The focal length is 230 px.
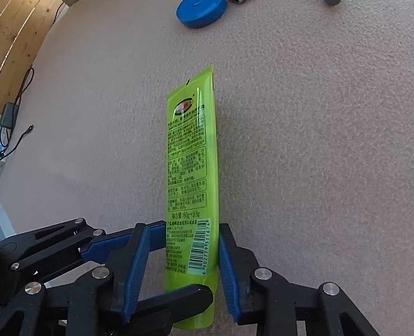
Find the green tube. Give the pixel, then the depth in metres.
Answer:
(191,180), 0.127 metres

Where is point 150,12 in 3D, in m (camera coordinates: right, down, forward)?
(-0.063, -0.190, 0.226)

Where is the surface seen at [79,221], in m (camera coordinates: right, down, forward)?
(-0.091, 0.039, 0.145)

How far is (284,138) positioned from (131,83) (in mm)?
159

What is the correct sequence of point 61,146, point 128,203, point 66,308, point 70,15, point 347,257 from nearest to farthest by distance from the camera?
1. point 66,308
2. point 347,257
3. point 128,203
4. point 61,146
5. point 70,15

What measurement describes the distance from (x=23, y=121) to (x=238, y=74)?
505 mm

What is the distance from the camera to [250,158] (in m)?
0.140

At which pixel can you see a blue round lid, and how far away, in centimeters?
[201,8], 16.9 centimeters

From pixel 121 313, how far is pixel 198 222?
0.212 ft

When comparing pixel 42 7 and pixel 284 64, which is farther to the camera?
pixel 42 7

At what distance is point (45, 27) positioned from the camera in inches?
18.47

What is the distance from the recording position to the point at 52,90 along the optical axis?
328 millimetres

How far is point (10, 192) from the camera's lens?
359mm

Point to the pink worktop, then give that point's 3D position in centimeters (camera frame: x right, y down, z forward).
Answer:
[347,136], at (8.2, -1.8, 11.4)

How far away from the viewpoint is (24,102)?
1.397 ft

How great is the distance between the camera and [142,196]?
174mm

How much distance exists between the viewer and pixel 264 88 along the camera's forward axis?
0.144 metres

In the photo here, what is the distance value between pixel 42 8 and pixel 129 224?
73.4 cm

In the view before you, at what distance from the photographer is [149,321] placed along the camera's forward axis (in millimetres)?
78

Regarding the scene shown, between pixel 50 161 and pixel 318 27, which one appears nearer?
pixel 318 27
